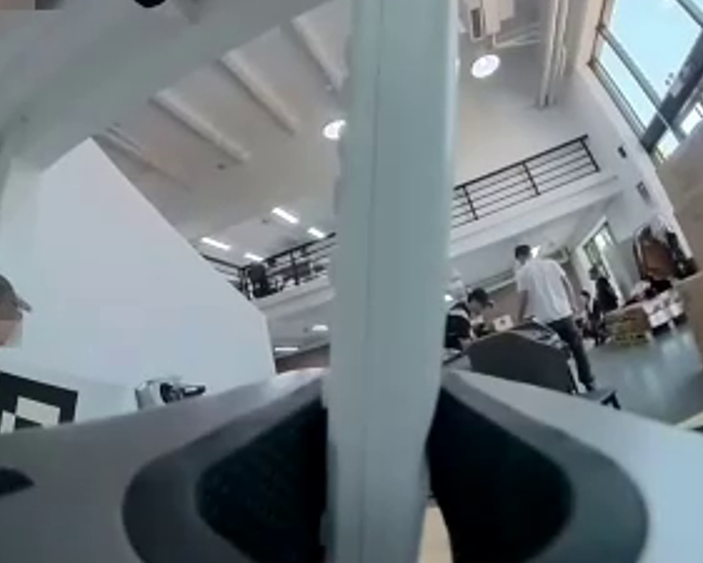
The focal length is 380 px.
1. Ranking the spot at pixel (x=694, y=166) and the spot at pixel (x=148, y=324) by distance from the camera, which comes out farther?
The spot at pixel (x=148, y=324).
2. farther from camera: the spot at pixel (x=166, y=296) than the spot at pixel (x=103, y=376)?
Yes.
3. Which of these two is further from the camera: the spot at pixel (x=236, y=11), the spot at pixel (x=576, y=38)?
The spot at pixel (x=576, y=38).
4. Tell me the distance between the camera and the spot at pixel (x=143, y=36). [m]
1.49 m.
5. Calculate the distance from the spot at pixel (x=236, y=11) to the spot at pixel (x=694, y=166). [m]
2.91 m.
